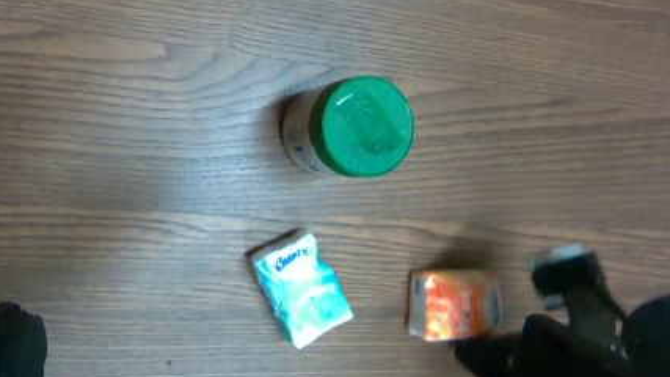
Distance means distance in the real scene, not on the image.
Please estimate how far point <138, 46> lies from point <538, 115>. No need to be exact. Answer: Approximately 36 cm.
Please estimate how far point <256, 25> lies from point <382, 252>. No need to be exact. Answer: Approximately 21 cm.
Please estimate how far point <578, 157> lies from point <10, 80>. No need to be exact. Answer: Approximately 49 cm.
